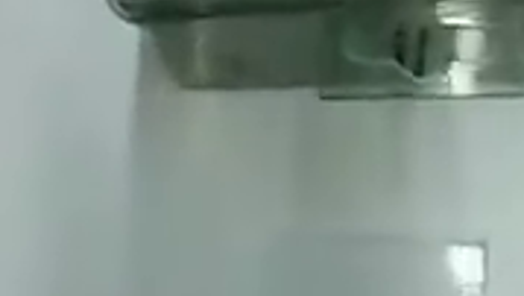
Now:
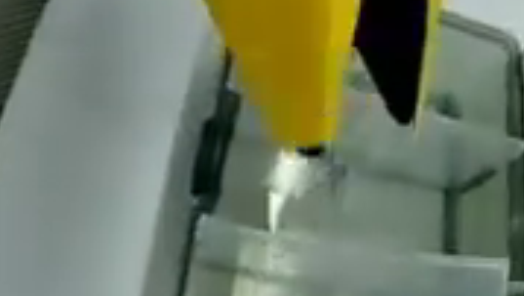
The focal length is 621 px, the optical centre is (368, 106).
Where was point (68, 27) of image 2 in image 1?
out of view
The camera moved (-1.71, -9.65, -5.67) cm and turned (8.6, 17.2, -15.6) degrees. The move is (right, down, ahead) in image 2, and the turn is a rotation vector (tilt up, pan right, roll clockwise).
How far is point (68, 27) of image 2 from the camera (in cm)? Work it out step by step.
In image 1: out of view, so can't triangulate
Depth by eye ≈ 23.5 cm
